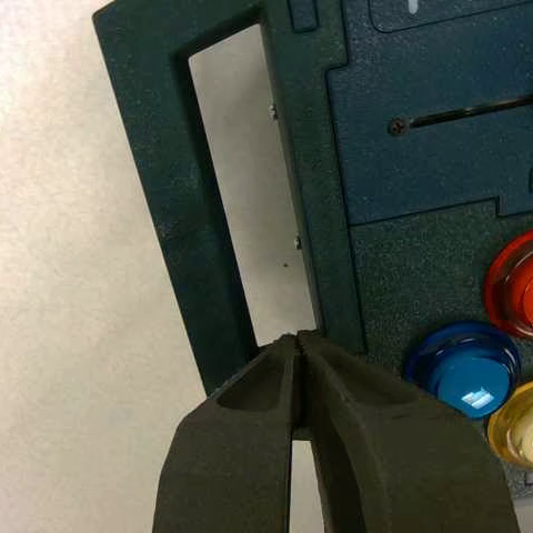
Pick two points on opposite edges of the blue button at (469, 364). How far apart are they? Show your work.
True size: about 2.7 cm
Endpoints: (423, 337), (511, 390)
Apparent size = sqrt((511 - 423)^2 + (390 - 337)^2) = 103 px
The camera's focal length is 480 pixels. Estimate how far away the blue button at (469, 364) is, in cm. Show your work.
Distance = focal length * true size / apparent size = 480 * 2.7 / 103 = 12.6 cm
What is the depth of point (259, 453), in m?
0.074
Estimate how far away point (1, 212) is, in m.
0.202
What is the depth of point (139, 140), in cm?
11.0
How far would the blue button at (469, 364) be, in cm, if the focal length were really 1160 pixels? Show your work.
Distance = focal length * true size / apparent size = 1160 * 2.7 / 103 = 30.4 cm
